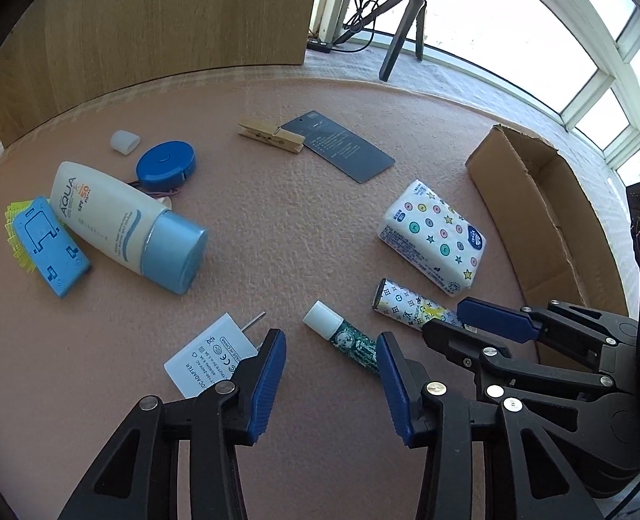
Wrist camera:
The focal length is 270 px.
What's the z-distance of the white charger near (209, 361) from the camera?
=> Approx. 11.7 cm
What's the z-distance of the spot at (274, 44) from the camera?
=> Approx. 25.4 cm
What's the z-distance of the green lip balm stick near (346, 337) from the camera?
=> Approx. 14.1 cm
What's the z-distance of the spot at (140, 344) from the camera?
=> Approx. 13.1 cm
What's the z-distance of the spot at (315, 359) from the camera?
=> Approx. 14.8 cm
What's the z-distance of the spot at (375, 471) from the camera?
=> Approx. 12.2 cm
